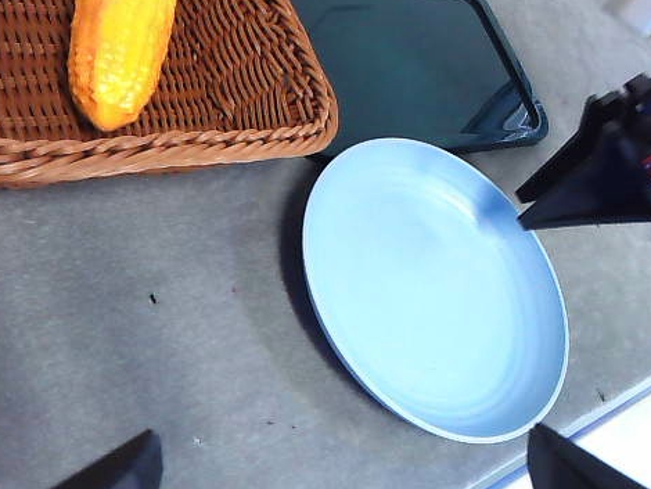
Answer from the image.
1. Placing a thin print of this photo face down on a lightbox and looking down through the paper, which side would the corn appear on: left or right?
Right
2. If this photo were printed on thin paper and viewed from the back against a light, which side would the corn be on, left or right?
Right
